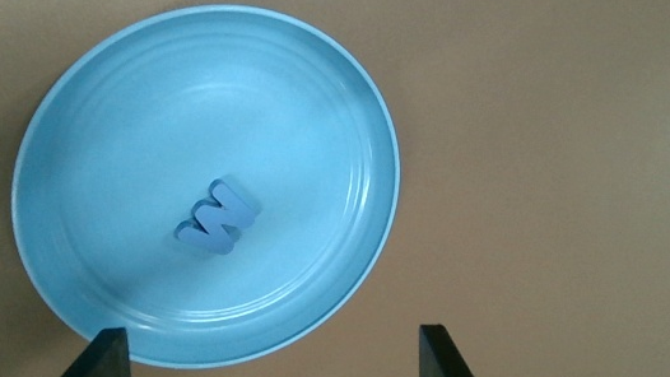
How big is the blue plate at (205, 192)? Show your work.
Real span ≈ 19.5 cm
Edges: (13, 186), (398, 186)
Span in pixels = 398 - 13 = 385 px
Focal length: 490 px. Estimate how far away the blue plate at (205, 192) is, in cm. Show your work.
Depth = focal length * real span / span in pixels = 490 * 19.5 / 385 = 24.8 cm
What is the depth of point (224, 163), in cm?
26.9
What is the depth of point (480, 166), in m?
0.336
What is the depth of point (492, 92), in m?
0.322
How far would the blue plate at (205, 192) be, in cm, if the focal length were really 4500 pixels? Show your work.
Depth = focal length * real span / span in pixels = 4500 * 19.5 / 385 = 227.9 cm
